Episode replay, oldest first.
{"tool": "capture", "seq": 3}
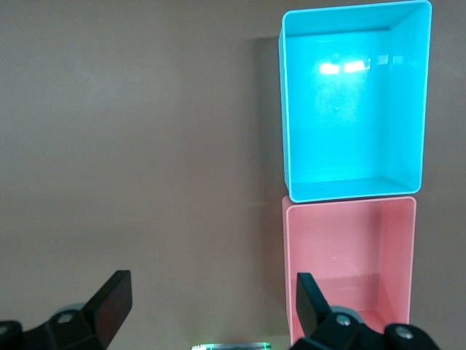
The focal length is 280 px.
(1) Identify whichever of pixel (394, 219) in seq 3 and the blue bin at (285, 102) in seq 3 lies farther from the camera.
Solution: pixel (394, 219) in seq 3
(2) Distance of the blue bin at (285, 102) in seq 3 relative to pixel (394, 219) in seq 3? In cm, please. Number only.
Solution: 33.9
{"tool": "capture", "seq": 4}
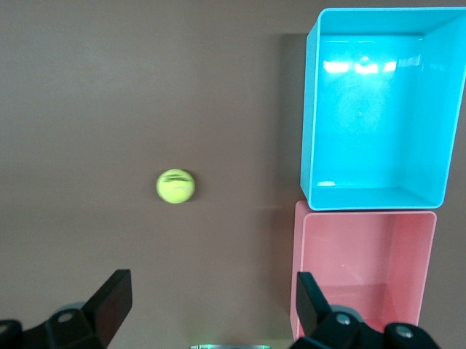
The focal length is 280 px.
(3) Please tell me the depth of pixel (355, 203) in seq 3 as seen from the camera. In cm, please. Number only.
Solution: 61.8
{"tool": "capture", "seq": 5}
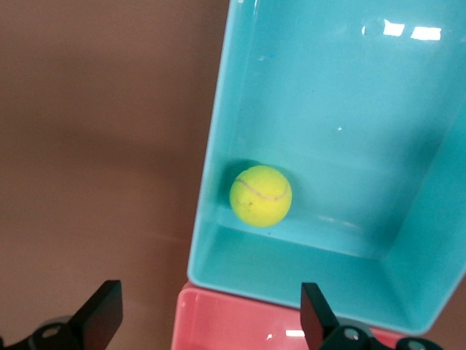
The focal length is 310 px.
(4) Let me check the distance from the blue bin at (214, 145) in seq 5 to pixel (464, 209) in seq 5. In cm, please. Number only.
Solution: 23.0
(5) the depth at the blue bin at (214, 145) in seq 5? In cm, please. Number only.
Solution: 25.5
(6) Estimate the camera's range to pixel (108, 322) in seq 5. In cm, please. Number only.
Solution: 13.3
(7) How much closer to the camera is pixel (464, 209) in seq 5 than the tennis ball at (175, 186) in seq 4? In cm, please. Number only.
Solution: 26.4
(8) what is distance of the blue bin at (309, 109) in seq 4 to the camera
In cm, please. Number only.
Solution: 48.4
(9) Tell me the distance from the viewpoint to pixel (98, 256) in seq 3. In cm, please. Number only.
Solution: 63.7
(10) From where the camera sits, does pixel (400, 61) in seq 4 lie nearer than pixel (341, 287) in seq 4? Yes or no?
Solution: Yes.
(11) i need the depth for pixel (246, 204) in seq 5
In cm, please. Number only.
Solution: 30.7
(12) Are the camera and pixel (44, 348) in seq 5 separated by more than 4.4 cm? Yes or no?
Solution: Yes.
